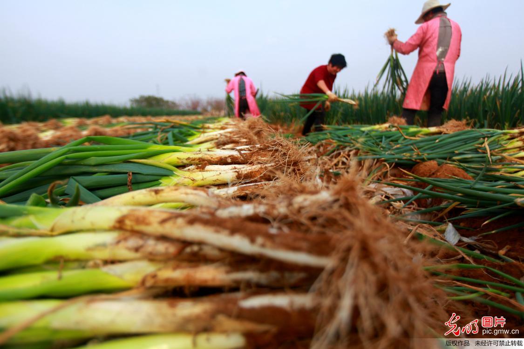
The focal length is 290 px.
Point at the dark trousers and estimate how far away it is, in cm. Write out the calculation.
Position in the image: (434, 102)
Endpoints: (411, 124), (445, 73)
Size in pixels = sqrt((445 - 411)**2 + (124 - 73)**2) = 61 px
Actual size ~ 84.4 cm
Depth = focal length * actual size / size in pixels = 290 * 84.4 / 61 = 401.2 cm
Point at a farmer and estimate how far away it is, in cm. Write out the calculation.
Position in the image: (321, 85)
Endpoints: (304, 135), (334, 54)
Size in pixels = sqrt((334 - 304)**2 + (135 - 54)**2) = 86 px
Actual size ~ 129.2 cm
Depth = focal length * actual size / size in pixels = 290 * 129.2 / 86 = 435.7 cm
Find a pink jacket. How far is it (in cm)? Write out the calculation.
Position in the image: (428, 61)
Endpoints: (416, 109), (439, 17)
Size in pixels = sqrt((439 - 416)**2 + (109 - 17)**2) = 95 px
Actual size ~ 128.0 cm
Depth = focal length * actual size / size in pixels = 290 * 128.0 / 95 = 390.7 cm
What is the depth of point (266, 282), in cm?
120.8
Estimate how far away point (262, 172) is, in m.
2.00
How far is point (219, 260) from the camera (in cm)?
124.8
